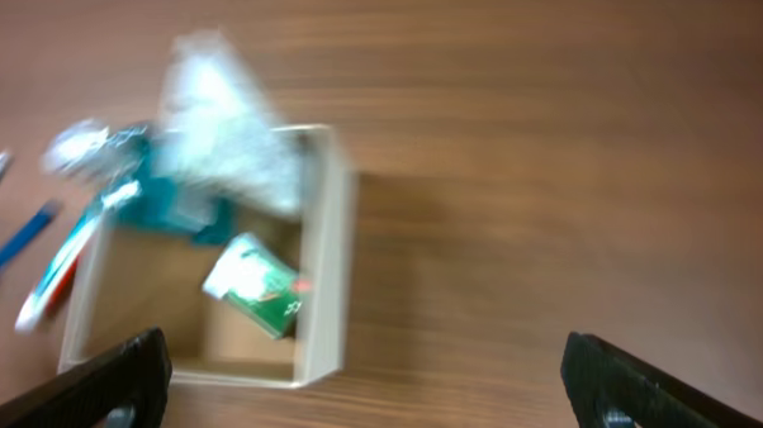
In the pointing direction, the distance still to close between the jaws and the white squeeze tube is 14.7 cm.
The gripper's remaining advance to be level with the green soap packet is 22.8 cm.
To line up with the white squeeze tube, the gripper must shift left.
